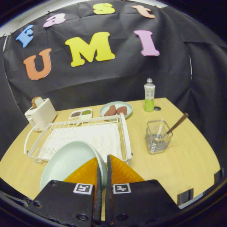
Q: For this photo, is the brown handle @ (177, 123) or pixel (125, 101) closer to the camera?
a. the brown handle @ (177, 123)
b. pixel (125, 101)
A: a.
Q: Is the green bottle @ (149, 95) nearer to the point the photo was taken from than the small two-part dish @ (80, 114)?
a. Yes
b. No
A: a.
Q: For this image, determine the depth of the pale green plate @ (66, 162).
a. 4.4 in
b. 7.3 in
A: b.
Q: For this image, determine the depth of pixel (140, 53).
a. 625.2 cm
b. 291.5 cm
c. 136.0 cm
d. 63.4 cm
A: d.
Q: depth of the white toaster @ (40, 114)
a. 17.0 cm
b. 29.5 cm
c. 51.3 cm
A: c.
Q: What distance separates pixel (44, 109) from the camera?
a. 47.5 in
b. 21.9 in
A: b.
